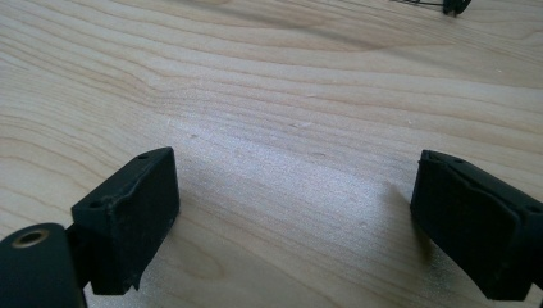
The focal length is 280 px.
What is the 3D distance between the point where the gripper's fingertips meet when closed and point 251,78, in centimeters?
4.6

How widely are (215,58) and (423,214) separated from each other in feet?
0.353

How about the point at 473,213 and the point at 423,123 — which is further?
the point at 423,123

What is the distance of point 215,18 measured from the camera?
0.144m

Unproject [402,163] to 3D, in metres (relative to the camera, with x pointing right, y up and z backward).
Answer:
(0.051, -0.004, -0.107)

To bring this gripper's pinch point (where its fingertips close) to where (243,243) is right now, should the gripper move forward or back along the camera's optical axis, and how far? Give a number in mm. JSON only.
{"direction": "back", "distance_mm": 18}

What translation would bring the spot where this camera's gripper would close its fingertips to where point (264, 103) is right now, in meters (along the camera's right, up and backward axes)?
(-0.012, 0.028, -0.008)

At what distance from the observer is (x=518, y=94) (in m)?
0.122

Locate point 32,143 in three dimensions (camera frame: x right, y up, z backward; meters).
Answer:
(-0.096, 0.004, -0.111)

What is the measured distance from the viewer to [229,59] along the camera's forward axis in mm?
131

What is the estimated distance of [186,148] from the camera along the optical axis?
0.362 feet

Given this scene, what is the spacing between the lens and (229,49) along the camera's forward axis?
134 mm

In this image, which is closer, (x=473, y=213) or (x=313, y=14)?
(x=473, y=213)

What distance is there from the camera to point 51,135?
0.370 feet

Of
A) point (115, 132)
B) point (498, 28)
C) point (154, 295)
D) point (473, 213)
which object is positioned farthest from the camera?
point (498, 28)

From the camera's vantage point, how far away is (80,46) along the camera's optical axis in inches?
5.32

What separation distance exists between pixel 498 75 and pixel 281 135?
10.6 cm

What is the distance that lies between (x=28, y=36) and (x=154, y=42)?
0.064 metres

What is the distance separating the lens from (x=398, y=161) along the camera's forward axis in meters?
0.108

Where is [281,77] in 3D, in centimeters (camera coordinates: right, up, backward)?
(0.5, 3.4, -12.6)

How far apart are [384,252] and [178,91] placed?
0.104 meters

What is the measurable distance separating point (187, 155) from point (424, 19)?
5.41 inches

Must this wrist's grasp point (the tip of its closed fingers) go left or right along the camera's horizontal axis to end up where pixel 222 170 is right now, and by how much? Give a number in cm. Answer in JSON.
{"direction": "left", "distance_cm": 2.7}

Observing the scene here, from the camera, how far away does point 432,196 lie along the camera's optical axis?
0.081m

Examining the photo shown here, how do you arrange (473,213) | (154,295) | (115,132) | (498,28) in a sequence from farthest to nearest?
(498,28), (115,132), (154,295), (473,213)

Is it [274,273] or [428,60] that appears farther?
[428,60]

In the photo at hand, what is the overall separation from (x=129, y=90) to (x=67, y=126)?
2.9 centimetres
